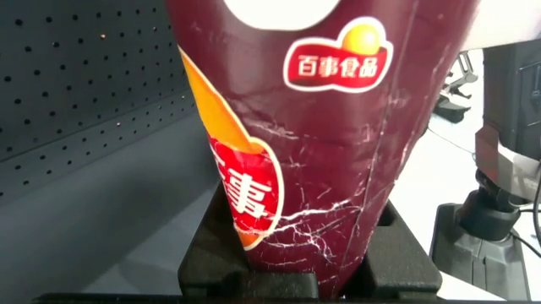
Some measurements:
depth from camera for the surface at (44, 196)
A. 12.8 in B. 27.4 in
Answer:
A. 12.8 in
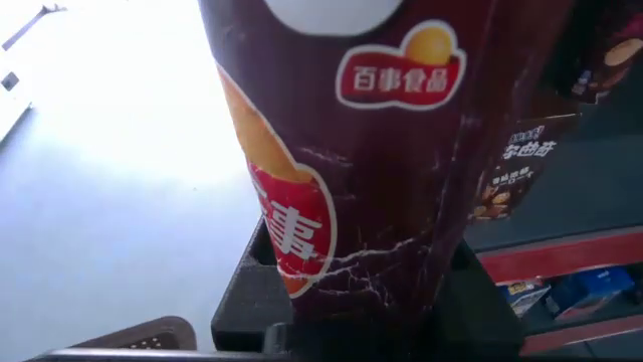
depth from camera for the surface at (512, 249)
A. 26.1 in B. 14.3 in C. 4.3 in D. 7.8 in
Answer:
B. 14.3 in
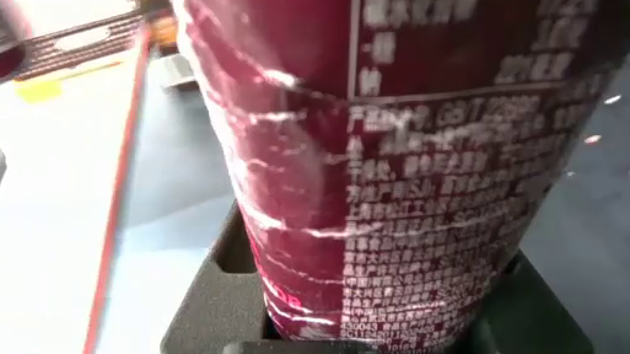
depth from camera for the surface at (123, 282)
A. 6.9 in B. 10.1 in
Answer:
B. 10.1 in
